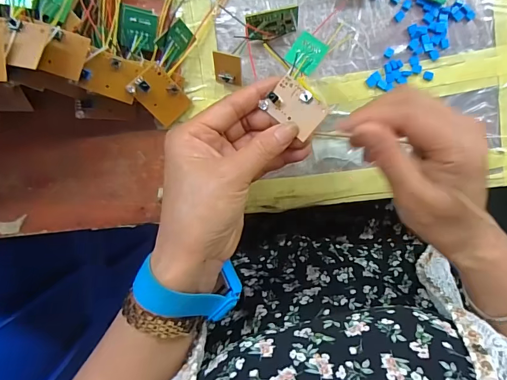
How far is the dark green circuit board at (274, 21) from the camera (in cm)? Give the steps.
Edge pixels: (245, 29), (298, 20)
Physical size ≈ 4.4 cm
Size in pixels = sqrt((298 - 245)^2 + (29 - 20)^2) = 54 px
Focal length ≈ 370 px
Depth = focal length * physical size / size in pixels = 370 * 4.4 / 54 = 30.1 cm
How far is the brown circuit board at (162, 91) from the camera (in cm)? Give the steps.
Edge pixels: (138, 73), (182, 115)
Physical size ≈ 4.9 cm
Size in pixels = sqrt((182 - 138)^2 + (115 - 73)^2) = 61 px
Depth = focal length * physical size / size in pixels = 370 * 4.9 / 61 = 29.7 cm
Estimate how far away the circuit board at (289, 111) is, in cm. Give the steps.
Edge pixels: (273, 89), (318, 126)
Physical size ≈ 4.2 cm
Size in pixels = sqrt((318 - 273)^2 + (126 - 89)^2) = 58 px
Depth = focal length * physical size / size in pixels = 370 * 4.2 / 58 = 26.8 cm
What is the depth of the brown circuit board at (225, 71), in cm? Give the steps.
Edge pixels: (227, 53), (227, 84)
Physical size ≈ 2.5 cm
Size in pixels = 84 - 53 = 31 px
Depth = focal length * physical size / size in pixels = 370 * 2.5 / 31 = 29.8 cm
